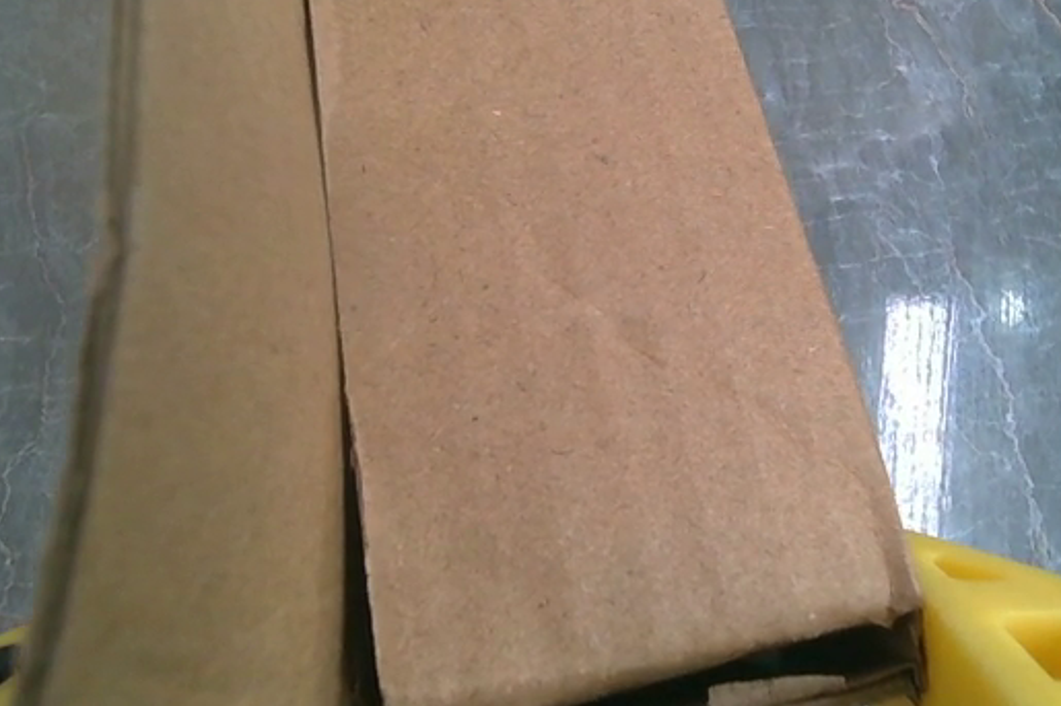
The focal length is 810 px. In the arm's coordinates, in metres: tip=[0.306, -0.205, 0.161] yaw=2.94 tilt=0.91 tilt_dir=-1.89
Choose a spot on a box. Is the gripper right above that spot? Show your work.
Box: at (565, 289)
Where the gripper would land: (626, 567)
Offset right in the picture: about -0.009 m
Offset up in the picture: about 0.024 m
Picture right, in the arm's axes = (cos(yaw), sin(yaw)) = (cos(2.94), sin(2.94)) = (-0.980, 0.200)
Picture up, in the arm's axes = (-sin(yaw), cos(yaw)) = (-0.200, -0.980)
Move = offset right * picture right + offset up * picture up = -0.009 * (-0.980, 0.200) + 0.024 * (-0.200, -0.980) = (0.004, -0.025) m
New position = tip + move = (0.306, -0.205) + (0.004, -0.025) = (0.310, -0.230) m
Distance to move = sqrt(0.004^2 + (-0.025)^2) = 0.025 m
Lined up (within 0.02 m)? 0.025 >= 0.02, so no
